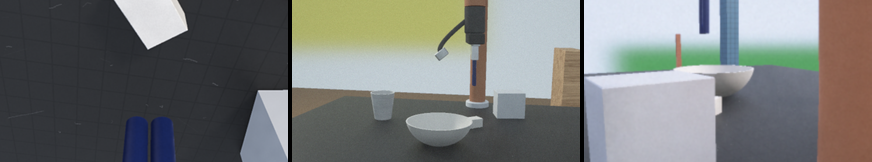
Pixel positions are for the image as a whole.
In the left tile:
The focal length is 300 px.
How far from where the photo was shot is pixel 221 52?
0.253 metres

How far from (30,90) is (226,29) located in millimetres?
187

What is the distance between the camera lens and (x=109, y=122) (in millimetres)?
310

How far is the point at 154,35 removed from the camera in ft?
0.698

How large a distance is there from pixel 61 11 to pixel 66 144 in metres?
0.163

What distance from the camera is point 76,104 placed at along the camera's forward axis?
29.4 cm

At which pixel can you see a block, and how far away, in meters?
(149, 8), 0.200 meters

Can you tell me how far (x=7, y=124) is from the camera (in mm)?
314

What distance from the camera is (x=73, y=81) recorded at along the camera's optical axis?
276mm

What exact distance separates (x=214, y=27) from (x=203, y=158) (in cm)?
17.1

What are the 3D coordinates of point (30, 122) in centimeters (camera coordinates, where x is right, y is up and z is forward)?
(-11.9, -4.3, 31.1)

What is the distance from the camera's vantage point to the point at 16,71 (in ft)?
0.885

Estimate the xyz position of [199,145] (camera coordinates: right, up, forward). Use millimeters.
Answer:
(61, -72, 331)

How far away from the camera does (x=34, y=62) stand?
262 millimetres

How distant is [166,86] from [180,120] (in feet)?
0.158

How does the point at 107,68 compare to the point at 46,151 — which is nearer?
the point at 107,68
